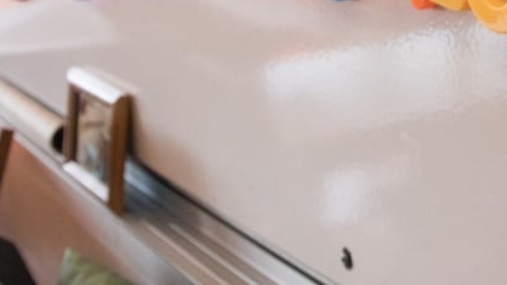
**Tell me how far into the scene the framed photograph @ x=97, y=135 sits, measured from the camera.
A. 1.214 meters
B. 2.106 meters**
A. 1.214 meters

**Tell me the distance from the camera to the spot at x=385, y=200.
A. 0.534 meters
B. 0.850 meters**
B. 0.850 meters

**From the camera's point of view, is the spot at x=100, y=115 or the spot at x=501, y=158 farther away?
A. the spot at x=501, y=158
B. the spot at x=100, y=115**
B. the spot at x=100, y=115

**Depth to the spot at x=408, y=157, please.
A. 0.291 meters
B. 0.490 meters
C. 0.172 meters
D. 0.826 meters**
D. 0.826 meters

